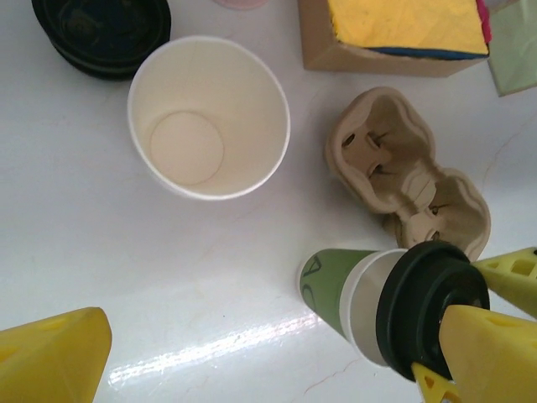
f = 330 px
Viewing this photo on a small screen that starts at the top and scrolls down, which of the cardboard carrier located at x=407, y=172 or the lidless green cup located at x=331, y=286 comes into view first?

the cardboard carrier

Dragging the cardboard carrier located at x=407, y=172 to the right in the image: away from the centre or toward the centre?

away from the centre

